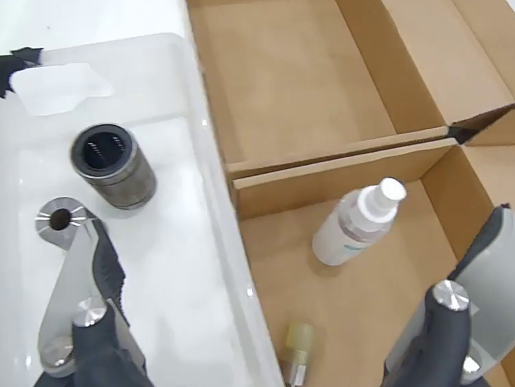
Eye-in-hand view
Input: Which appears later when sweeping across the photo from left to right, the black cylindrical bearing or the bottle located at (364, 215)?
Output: the bottle
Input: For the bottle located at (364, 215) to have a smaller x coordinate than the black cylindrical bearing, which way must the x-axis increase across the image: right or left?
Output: left
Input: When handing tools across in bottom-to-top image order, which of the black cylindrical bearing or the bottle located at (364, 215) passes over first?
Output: the bottle
